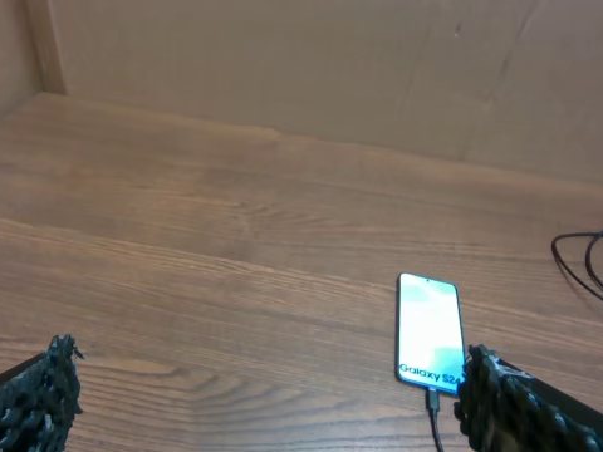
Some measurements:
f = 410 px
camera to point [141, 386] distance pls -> It's 38.9 cm away.
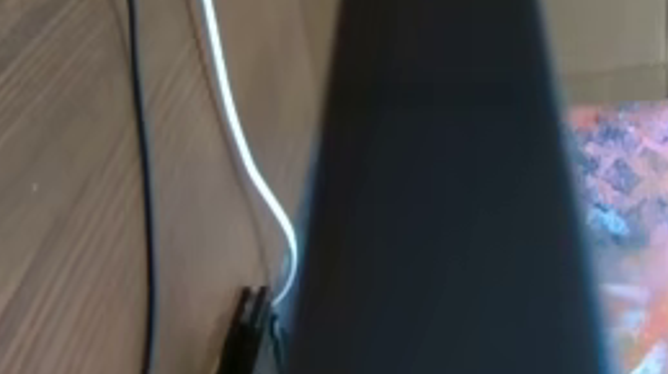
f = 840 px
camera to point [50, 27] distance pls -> It's 40.6 cm away.
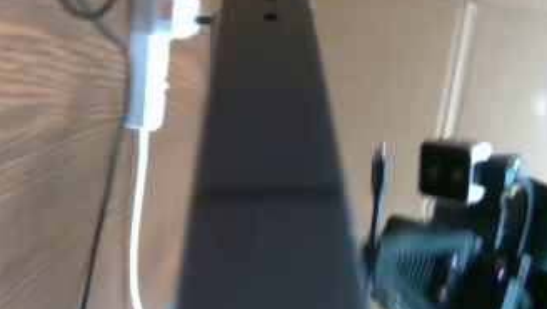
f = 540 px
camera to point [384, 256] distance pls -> It's 32.8 cm away.
